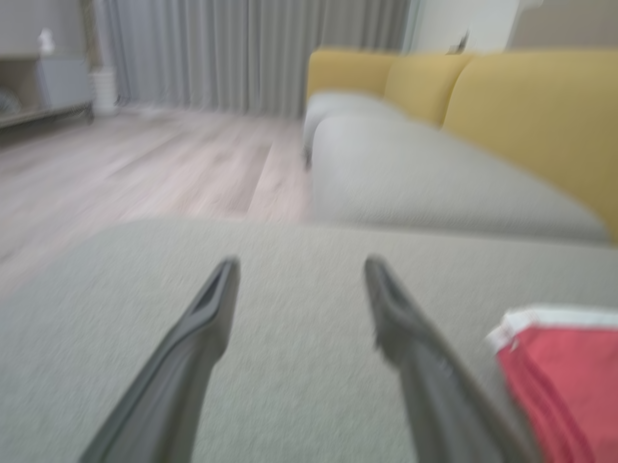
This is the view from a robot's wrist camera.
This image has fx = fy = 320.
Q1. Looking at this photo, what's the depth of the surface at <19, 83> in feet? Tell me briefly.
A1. Approximately 6.3 feet.

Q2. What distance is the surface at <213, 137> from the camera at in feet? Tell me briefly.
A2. It's 7.7 feet away.

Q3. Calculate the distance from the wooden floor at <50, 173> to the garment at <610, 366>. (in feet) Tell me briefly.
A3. 6.4 feet

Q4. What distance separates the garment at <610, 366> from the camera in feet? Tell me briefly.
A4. The depth is 0.6 feet.

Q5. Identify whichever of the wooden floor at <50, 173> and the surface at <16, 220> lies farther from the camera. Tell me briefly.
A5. Farther: the wooden floor at <50, 173>

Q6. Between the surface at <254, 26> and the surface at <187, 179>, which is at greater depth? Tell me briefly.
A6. The surface at <254, 26> is the farther one.

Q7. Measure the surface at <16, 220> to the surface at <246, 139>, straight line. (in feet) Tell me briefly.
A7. I get 5.2 feet.

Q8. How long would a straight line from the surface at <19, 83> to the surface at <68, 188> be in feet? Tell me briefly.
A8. Close to 4.1 feet.

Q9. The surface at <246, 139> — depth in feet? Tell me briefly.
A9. It's roughly 7.9 feet from the lens.

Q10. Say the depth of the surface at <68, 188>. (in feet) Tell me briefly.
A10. 4.4 feet or so.

